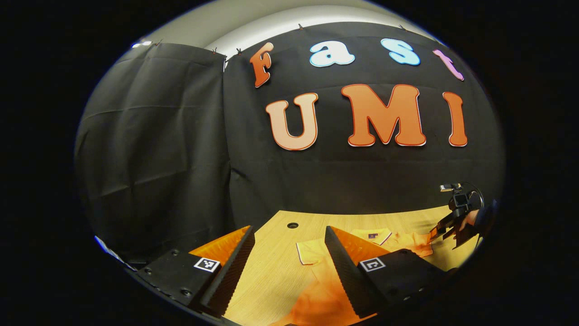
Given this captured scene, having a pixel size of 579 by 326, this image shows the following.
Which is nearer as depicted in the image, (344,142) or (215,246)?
(215,246)

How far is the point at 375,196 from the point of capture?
1.986ft

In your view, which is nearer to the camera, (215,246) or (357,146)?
(215,246)

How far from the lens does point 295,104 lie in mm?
659

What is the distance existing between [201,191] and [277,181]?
44.9cm

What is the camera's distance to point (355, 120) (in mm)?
555

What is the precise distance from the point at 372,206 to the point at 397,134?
413mm

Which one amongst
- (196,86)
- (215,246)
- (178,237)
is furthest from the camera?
(196,86)

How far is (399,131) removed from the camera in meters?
0.473

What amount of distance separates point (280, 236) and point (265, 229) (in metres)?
0.098

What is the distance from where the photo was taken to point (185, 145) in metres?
0.640

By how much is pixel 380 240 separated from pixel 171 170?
100.4 centimetres

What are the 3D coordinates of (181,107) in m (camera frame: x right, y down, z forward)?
(-0.633, -0.401, 0.608)

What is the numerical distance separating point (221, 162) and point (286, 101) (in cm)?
55.5

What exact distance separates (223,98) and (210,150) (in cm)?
44.4

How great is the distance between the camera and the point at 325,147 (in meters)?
0.652

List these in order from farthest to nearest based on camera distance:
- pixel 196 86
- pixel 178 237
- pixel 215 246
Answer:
pixel 196 86, pixel 178 237, pixel 215 246

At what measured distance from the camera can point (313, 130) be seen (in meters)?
0.656

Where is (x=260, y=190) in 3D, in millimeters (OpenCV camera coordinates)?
(-172, 162, 860)

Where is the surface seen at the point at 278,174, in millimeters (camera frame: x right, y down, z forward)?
(-56, 45, 797)

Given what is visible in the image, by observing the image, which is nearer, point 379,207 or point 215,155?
point 379,207

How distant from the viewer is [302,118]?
0.663 metres

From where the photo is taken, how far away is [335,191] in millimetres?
684
